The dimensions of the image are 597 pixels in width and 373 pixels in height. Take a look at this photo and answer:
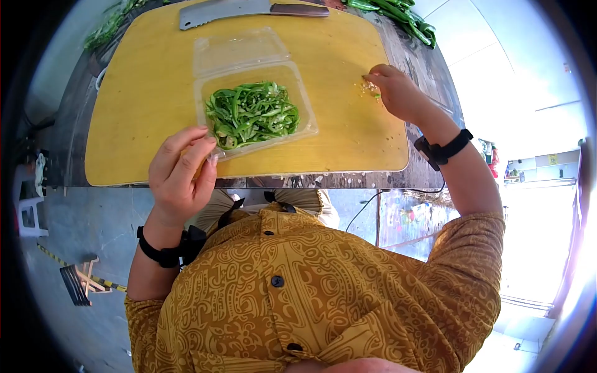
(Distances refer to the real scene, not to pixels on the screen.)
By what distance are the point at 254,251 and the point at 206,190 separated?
8.6 cm

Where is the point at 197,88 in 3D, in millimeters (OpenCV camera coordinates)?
(-126, -117, 181)

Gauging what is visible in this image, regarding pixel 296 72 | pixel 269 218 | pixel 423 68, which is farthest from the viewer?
pixel 423 68

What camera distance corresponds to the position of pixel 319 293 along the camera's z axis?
0.544 feet

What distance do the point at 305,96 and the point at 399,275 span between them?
0.237 meters

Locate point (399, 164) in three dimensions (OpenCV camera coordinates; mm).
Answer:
(181, -40, 321)

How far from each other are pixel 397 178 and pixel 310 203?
0.803 ft

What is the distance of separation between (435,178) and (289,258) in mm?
385

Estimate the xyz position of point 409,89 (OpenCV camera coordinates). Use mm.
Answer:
(166, -150, 233)

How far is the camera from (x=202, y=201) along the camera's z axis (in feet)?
0.641

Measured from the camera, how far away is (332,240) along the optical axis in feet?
0.678

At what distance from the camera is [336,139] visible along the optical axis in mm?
281

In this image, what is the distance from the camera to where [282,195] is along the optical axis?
52.9 cm

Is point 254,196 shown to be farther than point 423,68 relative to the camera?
Yes

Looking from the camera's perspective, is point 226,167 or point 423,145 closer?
point 226,167

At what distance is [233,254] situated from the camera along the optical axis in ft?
0.628

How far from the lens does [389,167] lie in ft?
1.020

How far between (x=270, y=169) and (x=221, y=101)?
0.113 meters

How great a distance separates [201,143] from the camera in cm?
16.6

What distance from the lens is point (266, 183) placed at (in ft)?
0.849

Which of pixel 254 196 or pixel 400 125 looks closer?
pixel 400 125

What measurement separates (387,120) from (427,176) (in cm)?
16.6

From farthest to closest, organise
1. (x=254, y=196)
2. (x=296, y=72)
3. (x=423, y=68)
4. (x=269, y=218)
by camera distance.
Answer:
1. (x=254, y=196)
2. (x=423, y=68)
3. (x=269, y=218)
4. (x=296, y=72)
